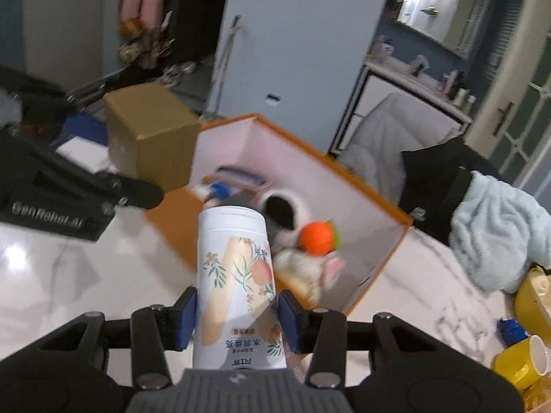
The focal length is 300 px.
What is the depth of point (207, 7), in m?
2.572
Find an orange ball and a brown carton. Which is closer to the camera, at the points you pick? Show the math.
Orange ball: pixel (317, 235), depth ≈ 34.4 cm
Brown carton: pixel (151, 128), depth ≈ 15.3 cm
Depths: 15.3 < 34.4
Closer to the camera: brown carton
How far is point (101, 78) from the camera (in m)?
2.253
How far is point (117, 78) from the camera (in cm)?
214.3
